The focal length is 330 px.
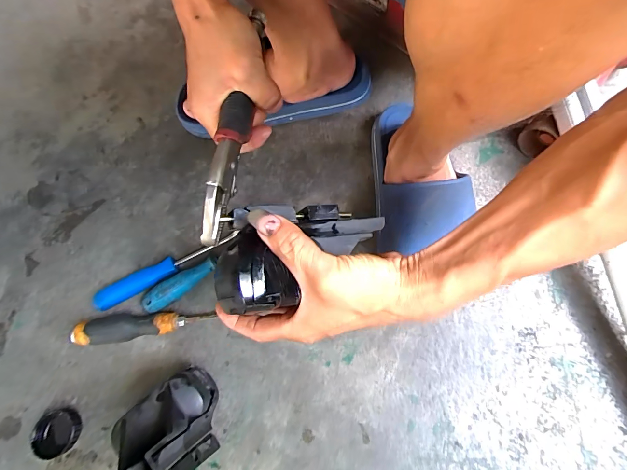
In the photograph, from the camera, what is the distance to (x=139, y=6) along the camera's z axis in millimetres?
581

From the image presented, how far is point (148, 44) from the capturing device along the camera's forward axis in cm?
55.0

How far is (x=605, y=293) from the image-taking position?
1.268 feet

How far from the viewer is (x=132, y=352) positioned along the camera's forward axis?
1.348 ft

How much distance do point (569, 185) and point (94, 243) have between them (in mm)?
518

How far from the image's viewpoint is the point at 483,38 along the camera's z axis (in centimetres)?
14.5

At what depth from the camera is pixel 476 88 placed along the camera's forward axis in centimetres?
17.8

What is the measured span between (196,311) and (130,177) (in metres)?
0.22

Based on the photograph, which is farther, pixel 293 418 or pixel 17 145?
pixel 17 145

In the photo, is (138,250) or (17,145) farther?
(17,145)

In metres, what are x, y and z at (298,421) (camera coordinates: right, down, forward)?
(-0.015, 0.202, 0.379)

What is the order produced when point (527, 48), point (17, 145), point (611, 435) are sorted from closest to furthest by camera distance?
point (527, 48)
point (611, 435)
point (17, 145)

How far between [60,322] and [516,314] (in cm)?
55.3

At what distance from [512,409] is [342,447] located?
0.19 m

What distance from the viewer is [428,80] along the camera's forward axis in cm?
22.2

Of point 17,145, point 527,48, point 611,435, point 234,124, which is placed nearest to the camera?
point 527,48

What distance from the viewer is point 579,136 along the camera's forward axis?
0.657 feet

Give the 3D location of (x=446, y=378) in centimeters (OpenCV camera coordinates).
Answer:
(15.2, 16.2, 38.0)

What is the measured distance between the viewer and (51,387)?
0.41 meters

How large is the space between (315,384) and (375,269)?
0.722 feet

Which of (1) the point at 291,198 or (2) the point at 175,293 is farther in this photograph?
(1) the point at 291,198

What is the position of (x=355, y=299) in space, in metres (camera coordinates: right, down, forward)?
(0.029, 0.043, 0.225)

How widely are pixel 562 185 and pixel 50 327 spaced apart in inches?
21.46
